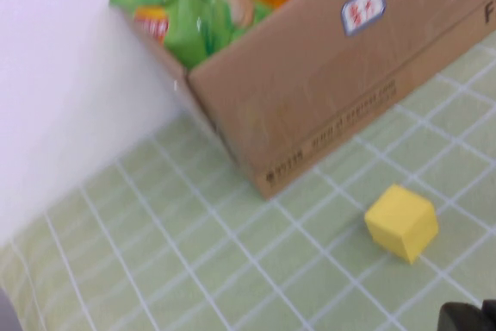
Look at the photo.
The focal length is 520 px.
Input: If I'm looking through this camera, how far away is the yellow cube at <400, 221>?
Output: 37.2 centimetres
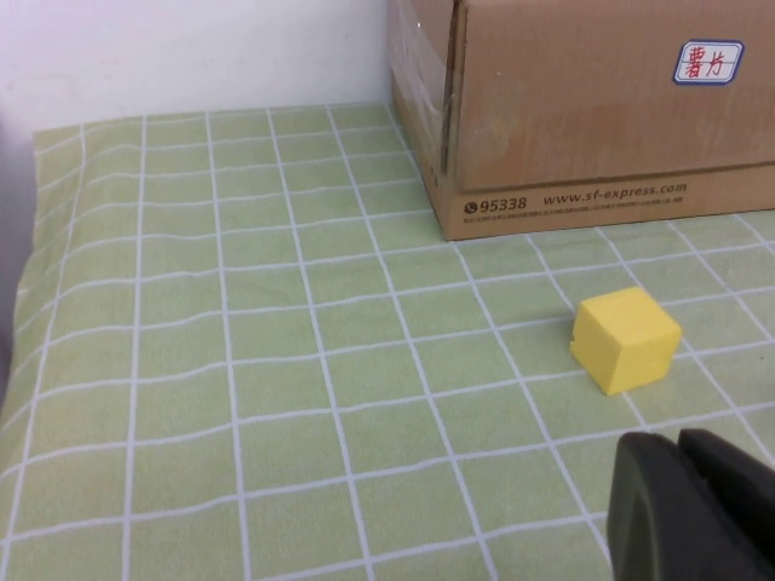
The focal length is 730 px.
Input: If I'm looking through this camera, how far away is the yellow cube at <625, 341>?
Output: 35.2 centimetres
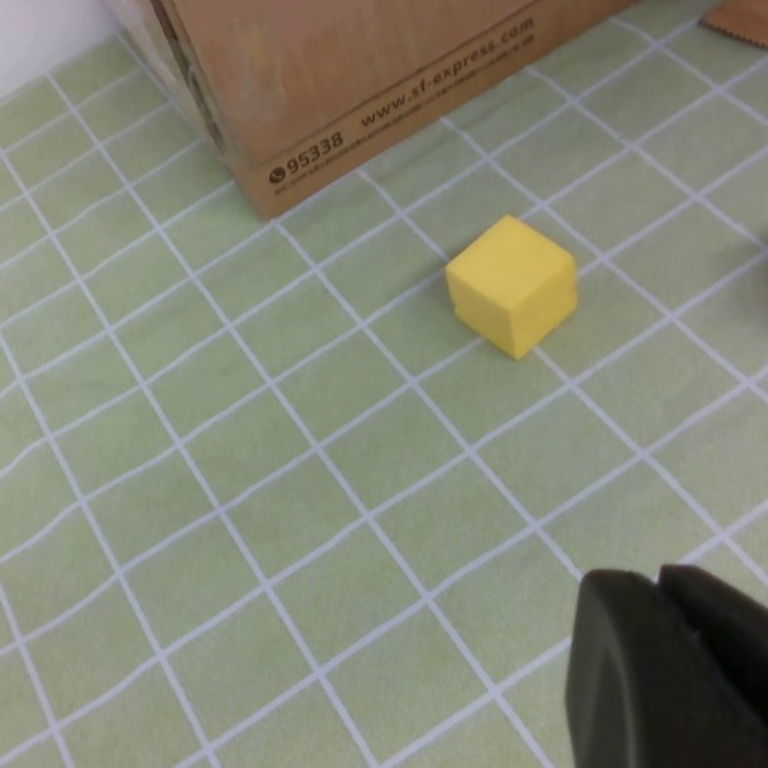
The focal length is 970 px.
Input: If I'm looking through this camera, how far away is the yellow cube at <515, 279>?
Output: 38.2 centimetres
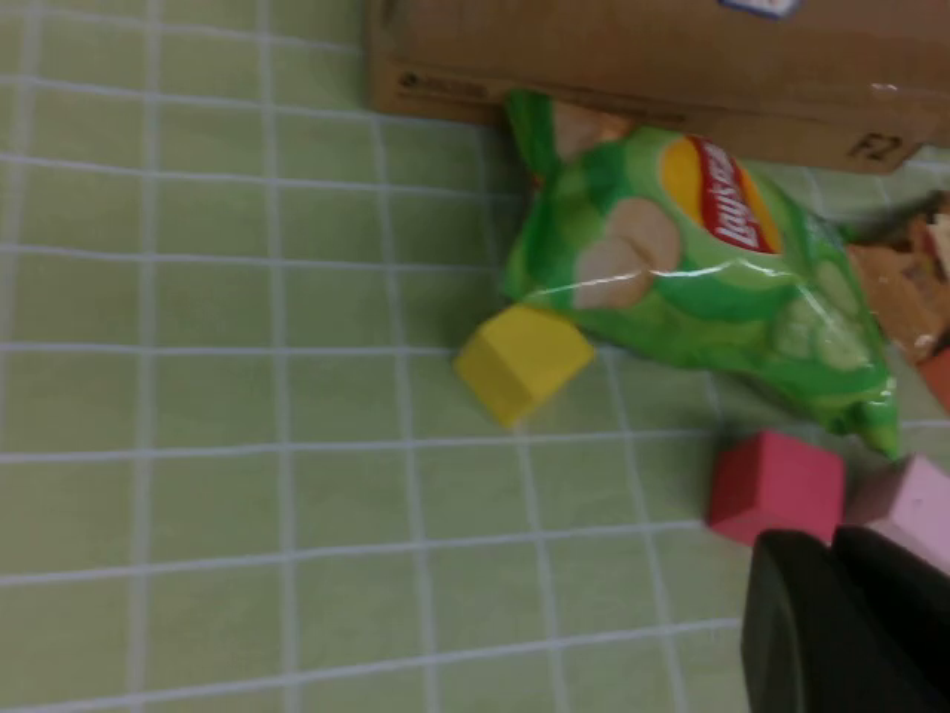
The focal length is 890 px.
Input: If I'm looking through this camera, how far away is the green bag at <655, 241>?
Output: 34.0 centimetres
